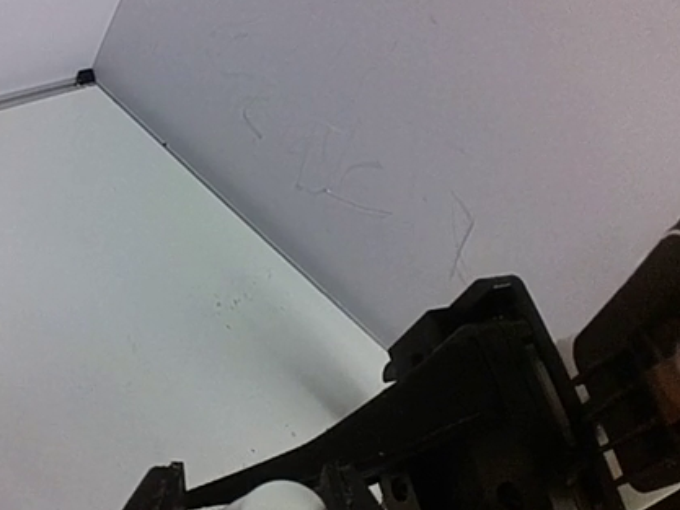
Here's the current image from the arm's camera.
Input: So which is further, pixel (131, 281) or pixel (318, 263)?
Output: Pixel (318, 263) is further.
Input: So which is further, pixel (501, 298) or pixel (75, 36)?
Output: Pixel (75, 36) is further.
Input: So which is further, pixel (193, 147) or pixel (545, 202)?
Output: Pixel (193, 147) is further.
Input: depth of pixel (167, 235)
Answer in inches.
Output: Its depth is about 26.9 inches.
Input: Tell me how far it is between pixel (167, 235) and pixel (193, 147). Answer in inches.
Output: Roughly 7.5 inches in a straight line.
